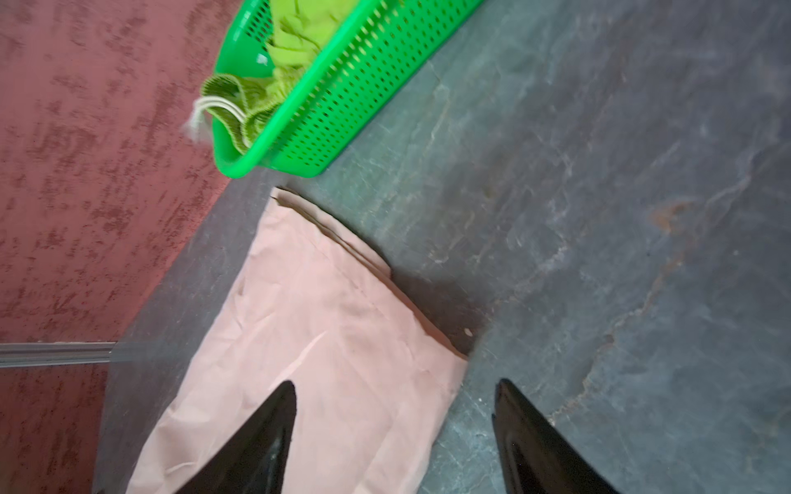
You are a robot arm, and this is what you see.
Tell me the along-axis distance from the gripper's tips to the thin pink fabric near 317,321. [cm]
In the pointing direction, the distance still to close between the jaws and the thin pink fabric near 317,321 is 14.5 centimetres.
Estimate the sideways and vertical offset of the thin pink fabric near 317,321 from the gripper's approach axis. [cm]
The in-plane displacement from the gripper axis to the thin pink fabric near 317,321 amounts to 6.8 centimetres left and 9.9 centimetres down.
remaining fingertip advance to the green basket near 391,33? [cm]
Only counting the approach direction, the green basket near 391,33 is forward of the fingertip plane by 21.8 centimetres.
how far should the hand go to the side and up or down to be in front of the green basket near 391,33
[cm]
For the TCP to aim directly at the green basket near 391,33, the required in-plane correction is 0.4 centimetres right and 12.7 centimetres up.
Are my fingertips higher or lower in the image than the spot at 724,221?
In the image, the fingertips appear lower than the spot at 724,221.
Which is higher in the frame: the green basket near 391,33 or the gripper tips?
In the frame, the green basket near 391,33 appears higher than the gripper tips.
